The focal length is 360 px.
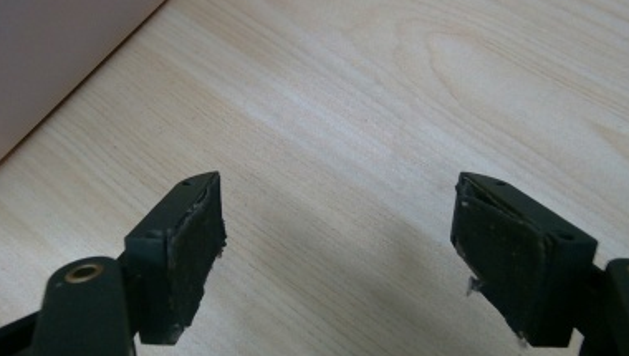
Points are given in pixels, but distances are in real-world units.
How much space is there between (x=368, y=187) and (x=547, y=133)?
0.231 ft

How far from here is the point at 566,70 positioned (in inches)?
5.59

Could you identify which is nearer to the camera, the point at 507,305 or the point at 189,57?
the point at 507,305

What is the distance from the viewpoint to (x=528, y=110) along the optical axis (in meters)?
0.14

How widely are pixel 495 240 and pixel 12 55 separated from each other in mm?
150

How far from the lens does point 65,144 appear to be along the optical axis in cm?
13.6

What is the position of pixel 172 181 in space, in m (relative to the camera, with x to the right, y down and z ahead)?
(-0.053, 0.001, 0.132)

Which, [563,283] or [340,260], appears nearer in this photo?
[563,283]

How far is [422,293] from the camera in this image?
0.12 meters

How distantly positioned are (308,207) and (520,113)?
88 millimetres

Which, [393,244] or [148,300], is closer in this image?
[148,300]

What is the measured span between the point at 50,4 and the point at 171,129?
0.177 feet

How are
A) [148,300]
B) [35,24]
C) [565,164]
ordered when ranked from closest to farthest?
[148,300] < [35,24] < [565,164]

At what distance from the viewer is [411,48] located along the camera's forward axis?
0.15m

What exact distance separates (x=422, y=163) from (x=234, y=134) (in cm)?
7.1

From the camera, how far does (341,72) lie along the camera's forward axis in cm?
14.3

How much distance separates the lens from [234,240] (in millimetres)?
125

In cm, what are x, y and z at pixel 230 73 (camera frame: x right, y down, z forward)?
(-3.4, -4.2, 14.4)

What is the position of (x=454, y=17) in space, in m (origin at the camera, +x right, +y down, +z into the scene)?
(0.058, -0.067, 0.149)

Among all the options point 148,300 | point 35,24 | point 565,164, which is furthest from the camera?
point 565,164

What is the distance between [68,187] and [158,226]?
0.09 meters

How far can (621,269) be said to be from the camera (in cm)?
6.4

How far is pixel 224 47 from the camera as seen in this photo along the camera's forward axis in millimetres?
147
